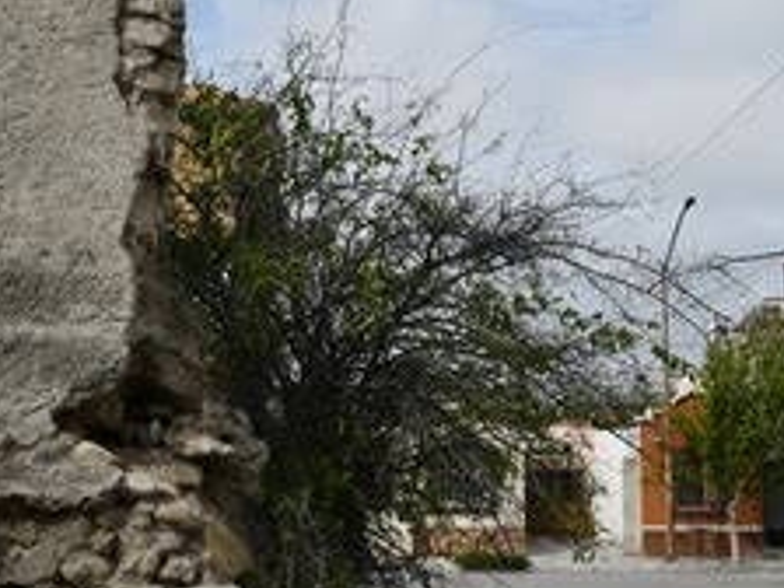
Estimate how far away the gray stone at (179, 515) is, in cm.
573.8
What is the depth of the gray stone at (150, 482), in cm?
573.0
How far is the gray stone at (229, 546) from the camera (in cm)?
598.0
